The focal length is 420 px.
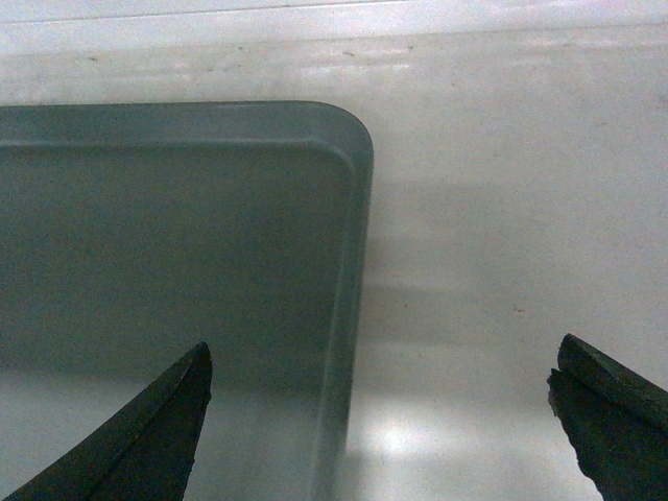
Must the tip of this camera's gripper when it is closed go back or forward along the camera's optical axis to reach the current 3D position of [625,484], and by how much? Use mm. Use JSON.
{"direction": "back", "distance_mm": 23}

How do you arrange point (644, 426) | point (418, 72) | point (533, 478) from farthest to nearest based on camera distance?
point (418, 72)
point (533, 478)
point (644, 426)

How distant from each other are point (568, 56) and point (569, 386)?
171 mm

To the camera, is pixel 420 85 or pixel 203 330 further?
pixel 420 85

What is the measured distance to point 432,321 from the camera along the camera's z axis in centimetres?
13.7

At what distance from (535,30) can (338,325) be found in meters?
0.178

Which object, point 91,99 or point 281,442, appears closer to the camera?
point 281,442

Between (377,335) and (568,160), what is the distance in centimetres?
10.8

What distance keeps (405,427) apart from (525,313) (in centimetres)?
5.4

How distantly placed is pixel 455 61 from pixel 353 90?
0.052m

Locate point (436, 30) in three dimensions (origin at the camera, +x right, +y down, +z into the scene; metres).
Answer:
(0.049, -0.115, 0.211)

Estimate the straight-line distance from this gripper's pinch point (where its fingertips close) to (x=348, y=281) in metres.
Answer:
0.041

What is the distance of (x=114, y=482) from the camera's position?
6.4 cm

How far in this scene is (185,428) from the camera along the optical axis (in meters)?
0.085

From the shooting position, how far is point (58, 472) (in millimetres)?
64

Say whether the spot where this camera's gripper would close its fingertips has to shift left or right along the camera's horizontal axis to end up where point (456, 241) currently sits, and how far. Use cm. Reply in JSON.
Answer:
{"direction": "right", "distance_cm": 3.3}

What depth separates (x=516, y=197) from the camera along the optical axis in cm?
16.2

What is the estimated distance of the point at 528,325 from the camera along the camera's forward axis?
0.441ft

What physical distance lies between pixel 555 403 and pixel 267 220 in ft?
0.382

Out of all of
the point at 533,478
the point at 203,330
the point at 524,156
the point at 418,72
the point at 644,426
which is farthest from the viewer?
the point at 418,72

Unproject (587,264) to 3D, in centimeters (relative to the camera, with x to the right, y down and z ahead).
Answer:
(8.5, 0.2, 14.3)

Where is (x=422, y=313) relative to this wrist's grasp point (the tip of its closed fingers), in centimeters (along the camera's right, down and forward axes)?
(1.8, -0.5, 3.8)

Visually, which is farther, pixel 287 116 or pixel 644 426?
pixel 287 116

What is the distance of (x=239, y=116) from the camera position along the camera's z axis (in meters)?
0.189

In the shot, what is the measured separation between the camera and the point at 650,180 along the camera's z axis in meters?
0.158

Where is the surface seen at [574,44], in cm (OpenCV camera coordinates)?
(11.1, -10.2, 19.8)

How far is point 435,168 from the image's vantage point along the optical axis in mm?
173
